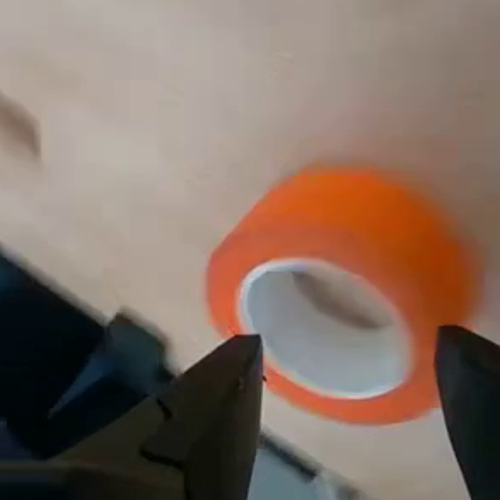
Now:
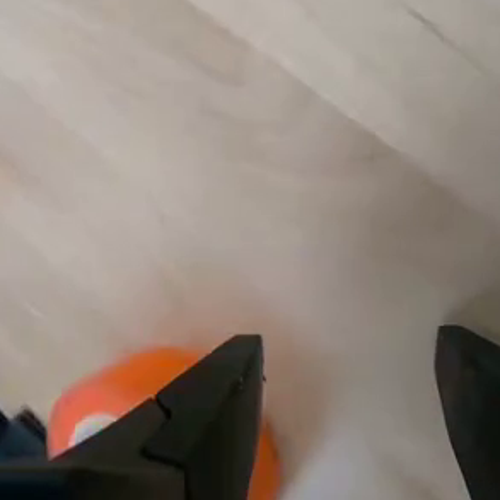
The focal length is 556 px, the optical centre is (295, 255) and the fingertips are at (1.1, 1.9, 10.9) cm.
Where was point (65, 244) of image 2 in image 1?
[124, 144]
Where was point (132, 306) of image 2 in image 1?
[203, 194]
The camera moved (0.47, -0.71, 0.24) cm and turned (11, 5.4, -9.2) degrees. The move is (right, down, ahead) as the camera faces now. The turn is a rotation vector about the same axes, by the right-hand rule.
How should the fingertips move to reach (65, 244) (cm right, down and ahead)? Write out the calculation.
Same point in image 1: (124, 144)
Lens distortion: small
With the camera's turn undone = (124, 144) rotated by (-11, -5.4, 9.2) degrees = (82, 220)
Parallax in y = 220 - 244 = -24 px
Pixels from centre = 220 - 255 = -35 px
Depth = (focal length * move down - pixels from centre * move ahead) / parallax = (556 * (-0.71) - (-35) * 0.24) / (-24) = (-394.76 - (-8.4)) / (-24) = -386.36 / (-24) = 16.1 cm
Right of the camera = (x - centre x) * depth / focal length = (65 - 295) * 16.1 / 556 = -6.7 cm
Down from the camera = (y - centre y) * depth / focal length = (244 - 255) * 16.1 / 556 = -0.3 cm
From the fingertips = (right, down, depth) - fingertips = (-6.7, -0.3, 16.1) - (1.1, 1.9, 10.9) = (-7.8, -2.2, 5.2) cm
Between the fingers? no
